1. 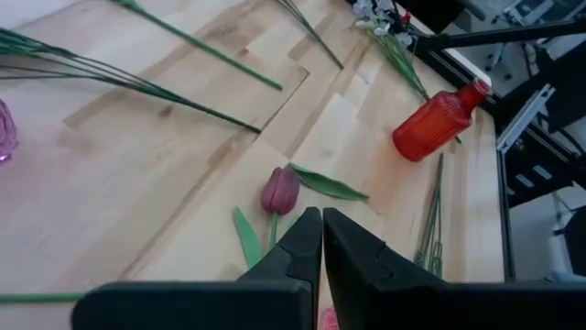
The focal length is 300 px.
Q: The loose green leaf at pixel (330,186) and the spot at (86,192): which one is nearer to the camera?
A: the spot at (86,192)
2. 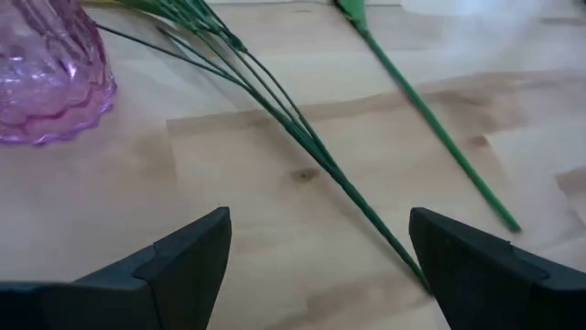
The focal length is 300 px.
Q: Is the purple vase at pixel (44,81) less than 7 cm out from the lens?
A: nope
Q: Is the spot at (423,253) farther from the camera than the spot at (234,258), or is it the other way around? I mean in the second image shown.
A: the spot at (234,258)
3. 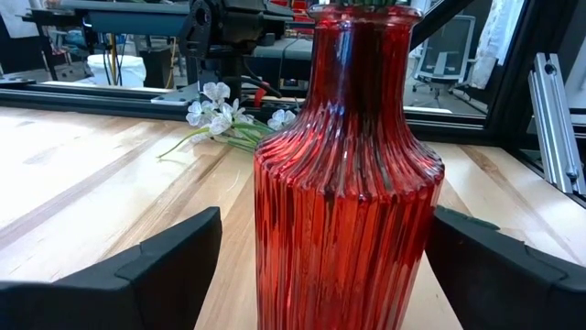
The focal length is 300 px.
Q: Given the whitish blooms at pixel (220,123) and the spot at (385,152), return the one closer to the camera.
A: the spot at (385,152)
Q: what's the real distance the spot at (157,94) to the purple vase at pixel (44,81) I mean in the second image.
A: approximately 5.2 cm
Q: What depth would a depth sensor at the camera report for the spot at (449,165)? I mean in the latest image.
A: approximately 30.1 cm
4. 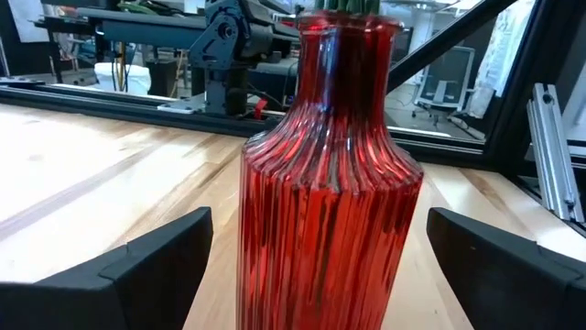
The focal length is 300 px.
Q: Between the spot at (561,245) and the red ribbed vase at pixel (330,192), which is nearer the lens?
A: the red ribbed vase at pixel (330,192)
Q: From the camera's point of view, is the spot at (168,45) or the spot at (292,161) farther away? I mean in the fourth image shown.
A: the spot at (168,45)
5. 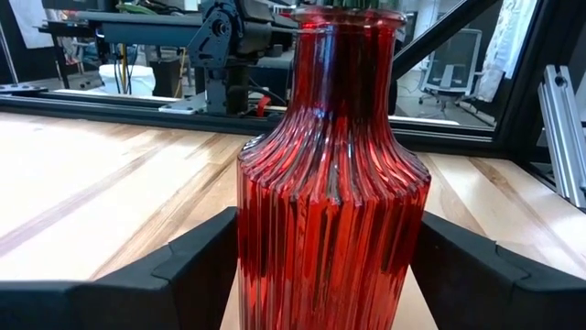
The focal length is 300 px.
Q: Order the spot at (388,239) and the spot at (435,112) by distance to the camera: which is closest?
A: the spot at (388,239)
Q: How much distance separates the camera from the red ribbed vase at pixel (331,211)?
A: approximately 6.9 cm
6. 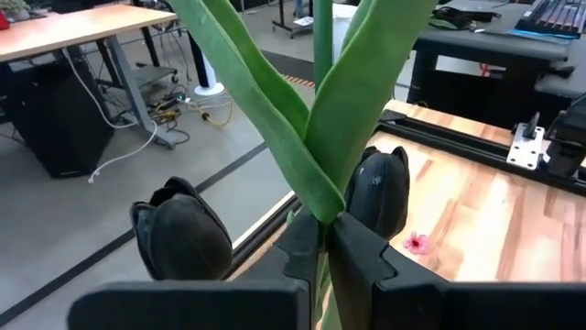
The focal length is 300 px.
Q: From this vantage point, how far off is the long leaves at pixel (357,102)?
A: approximately 9.4 cm
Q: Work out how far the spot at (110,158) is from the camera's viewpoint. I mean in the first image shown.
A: approximately 24.0 cm
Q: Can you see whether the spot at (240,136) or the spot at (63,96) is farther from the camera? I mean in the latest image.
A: the spot at (240,136)
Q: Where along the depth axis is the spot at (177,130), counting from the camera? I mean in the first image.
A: approximately 28.0 cm
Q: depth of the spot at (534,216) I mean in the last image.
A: approximately 51.5 cm
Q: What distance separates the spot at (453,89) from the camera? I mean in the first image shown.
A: approximately 61.0 cm
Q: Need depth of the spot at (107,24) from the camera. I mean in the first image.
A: approximately 30.6 cm
